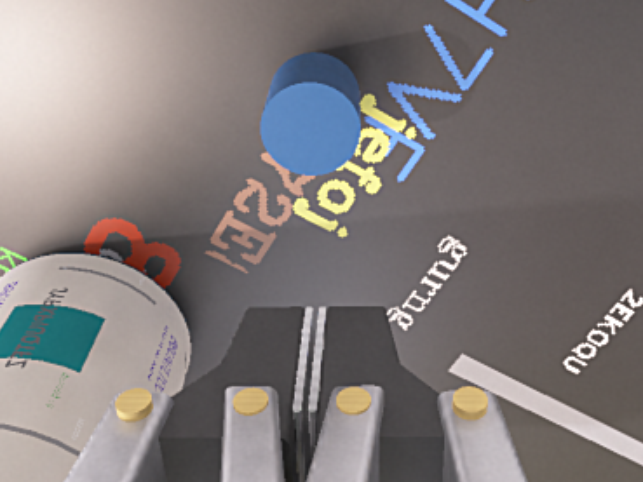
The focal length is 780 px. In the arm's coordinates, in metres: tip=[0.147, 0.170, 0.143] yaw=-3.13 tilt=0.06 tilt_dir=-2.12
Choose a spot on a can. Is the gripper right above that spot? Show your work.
Can: at (11, 446)
Where the gripper would land: (330, 158)
Gap right in the picture ~ -0.069 m
Gap up in the picture ~ -0.042 m
Picture right, in the arm's axes = (cos(yaw), sin(yaw)) = (cos(-3.13), sin(-3.13)) = (-1.000, -0.012)
Picture up, in the arm's axes = (-sin(yaw), cos(yaw)) = (0.012, -1.000)
Move = gap right * picture right + gap up * picture up = -0.069 * (-1.000, -0.012) + (-0.042) * (0.012, -1.000) = (0.068, 0.043) m
Goal = tip + move = (0.147, 0.170) + (0.068, 0.043) = (0.215, 0.213) m
Length of the move = sqrt(0.068**2 + 0.043**2) = 0.080 m
Lined up (within 0.02 m)? 0.080 >= 0.02, so no
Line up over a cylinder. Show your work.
Cylinder: at (312, 115)
Where the gripper would land: (330, 158)
Gap right in the picture ~ -0.004 m
Gap up in the picture ~ 0.011 m
Picture right, in the arm's axes = (cos(yaw), sin(yaw)) = (cos(-3.13), sin(-3.13)) = (-1.000, -0.012)
Picture up, in the arm's axes = (-sin(yaw), cos(yaw)) = (0.012, -1.000)
Move = gap right * picture right + gap up * picture up = -0.004 * (-1.000, -0.012) + 0.011 * (0.012, -1.000) = (0.004, -0.011) m
Goal = tip + move = (0.147, 0.170) + (0.004, -0.011) = (0.151, 0.159) m
Length of the move = sqrt(0.004**2 + (-0.011)**2) = 0.012 m
Lined up already (within 0.02 m)? 0.012 < 0.02, so yes
